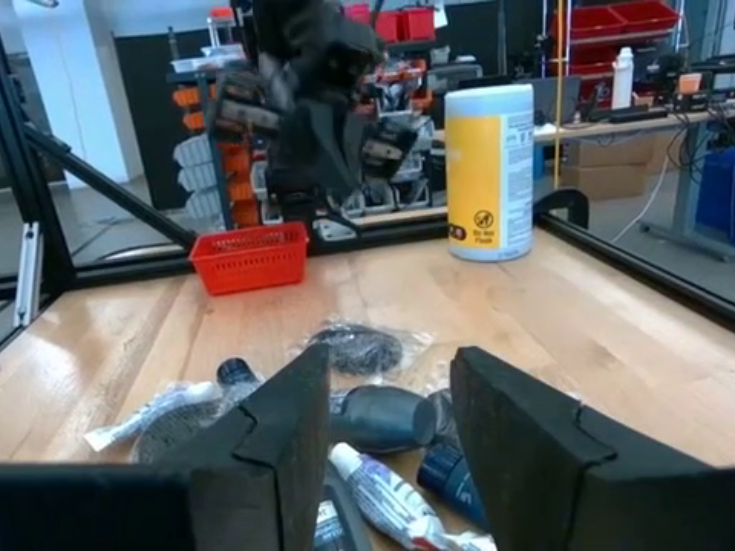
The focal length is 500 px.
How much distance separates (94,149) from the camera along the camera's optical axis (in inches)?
174.47

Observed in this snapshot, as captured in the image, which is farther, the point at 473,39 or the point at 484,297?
the point at 473,39

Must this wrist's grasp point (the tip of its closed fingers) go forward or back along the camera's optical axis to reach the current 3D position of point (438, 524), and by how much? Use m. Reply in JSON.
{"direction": "forward", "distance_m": 0.156}

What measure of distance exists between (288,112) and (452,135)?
1.006 feet

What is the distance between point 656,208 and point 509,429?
379.8cm

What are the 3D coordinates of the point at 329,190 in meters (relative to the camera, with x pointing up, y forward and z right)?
(0.064, 0.379, -0.029)

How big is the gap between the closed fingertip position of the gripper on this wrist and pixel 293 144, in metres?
0.306

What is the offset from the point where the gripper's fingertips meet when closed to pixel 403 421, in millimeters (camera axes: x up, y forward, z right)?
(-73, 209, 18)

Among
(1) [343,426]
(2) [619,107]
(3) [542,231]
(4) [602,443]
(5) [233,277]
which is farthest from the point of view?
(2) [619,107]

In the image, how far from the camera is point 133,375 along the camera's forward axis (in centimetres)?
46.8

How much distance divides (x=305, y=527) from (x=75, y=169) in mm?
741

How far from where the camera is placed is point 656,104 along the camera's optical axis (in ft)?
7.323

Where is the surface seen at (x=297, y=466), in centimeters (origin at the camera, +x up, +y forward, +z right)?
(-2.7, 6.9, -1.0)

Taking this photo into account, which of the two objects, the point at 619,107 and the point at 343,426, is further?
the point at 619,107

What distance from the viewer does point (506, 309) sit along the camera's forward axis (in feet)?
1.743

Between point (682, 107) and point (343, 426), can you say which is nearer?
point (343, 426)

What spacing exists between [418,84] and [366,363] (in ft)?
6.501

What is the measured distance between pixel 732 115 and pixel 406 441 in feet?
7.987

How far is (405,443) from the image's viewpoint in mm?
318

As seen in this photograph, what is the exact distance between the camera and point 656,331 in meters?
0.467

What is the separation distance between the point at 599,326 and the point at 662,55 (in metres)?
2.423

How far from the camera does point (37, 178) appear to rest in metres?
0.661

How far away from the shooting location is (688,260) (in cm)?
259.4

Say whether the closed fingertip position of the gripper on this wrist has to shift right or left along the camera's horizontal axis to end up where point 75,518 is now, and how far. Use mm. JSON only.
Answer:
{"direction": "left", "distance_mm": 26}

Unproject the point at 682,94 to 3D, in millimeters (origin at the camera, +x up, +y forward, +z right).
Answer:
(784, 2229, 1355)

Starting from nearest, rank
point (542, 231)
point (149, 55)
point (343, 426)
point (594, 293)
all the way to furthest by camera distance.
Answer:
point (343, 426) → point (594, 293) → point (542, 231) → point (149, 55)

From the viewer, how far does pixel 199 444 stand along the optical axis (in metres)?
0.063
